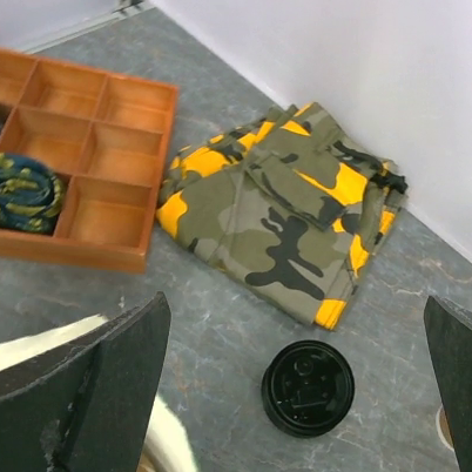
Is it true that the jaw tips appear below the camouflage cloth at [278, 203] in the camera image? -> yes
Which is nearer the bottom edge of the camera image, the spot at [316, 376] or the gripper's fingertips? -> the spot at [316, 376]
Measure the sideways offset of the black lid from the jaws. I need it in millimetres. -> 9 right
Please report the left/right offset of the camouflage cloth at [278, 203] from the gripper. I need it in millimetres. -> 25 left
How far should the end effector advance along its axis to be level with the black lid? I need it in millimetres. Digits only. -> 116
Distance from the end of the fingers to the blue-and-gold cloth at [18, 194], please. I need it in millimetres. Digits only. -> 435
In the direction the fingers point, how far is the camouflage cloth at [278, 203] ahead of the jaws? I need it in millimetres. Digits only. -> 331
